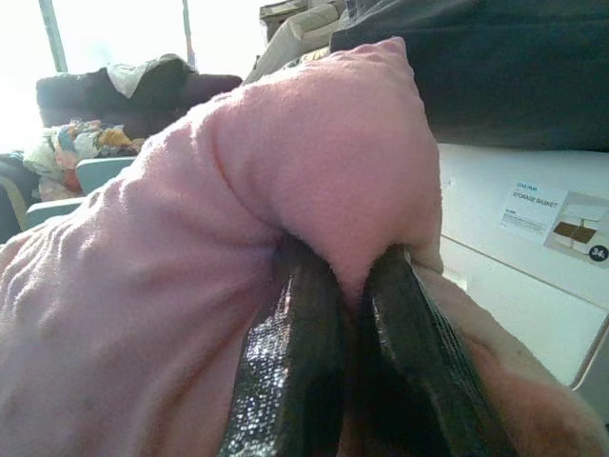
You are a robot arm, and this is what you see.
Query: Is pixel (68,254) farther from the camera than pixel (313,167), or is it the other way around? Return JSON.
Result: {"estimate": "pixel (68,254)"}
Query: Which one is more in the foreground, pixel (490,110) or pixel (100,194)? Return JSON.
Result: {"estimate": "pixel (100,194)"}
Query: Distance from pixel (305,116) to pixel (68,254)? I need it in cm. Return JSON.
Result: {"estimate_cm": 7.2}
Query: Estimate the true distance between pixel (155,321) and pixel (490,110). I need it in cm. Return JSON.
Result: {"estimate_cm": 28.7}
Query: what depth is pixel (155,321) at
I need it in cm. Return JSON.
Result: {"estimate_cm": 8.4}
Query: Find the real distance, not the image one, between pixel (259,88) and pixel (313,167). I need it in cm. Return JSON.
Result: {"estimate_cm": 3.1}
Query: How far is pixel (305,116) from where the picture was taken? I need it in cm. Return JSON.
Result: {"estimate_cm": 8.4}
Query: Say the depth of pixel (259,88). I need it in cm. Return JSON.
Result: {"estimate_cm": 9.6}
